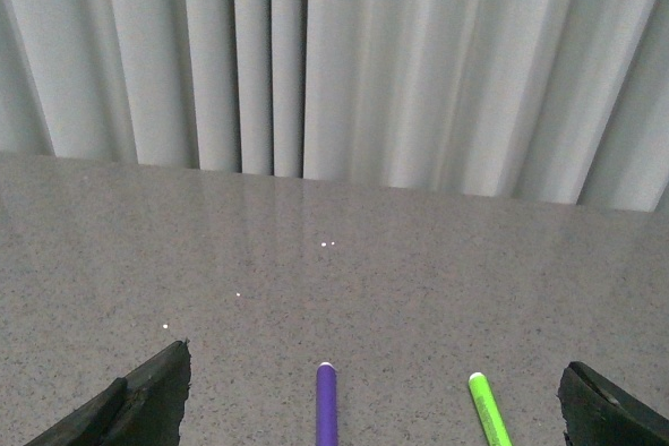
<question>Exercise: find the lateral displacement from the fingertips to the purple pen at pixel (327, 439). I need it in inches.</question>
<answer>Left: 0.5 inches</answer>
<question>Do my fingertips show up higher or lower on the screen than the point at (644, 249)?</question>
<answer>Lower</answer>
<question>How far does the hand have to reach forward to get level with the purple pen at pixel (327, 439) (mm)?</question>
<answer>135 millimeters</answer>
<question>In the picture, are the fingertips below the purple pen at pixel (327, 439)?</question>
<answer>No</answer>
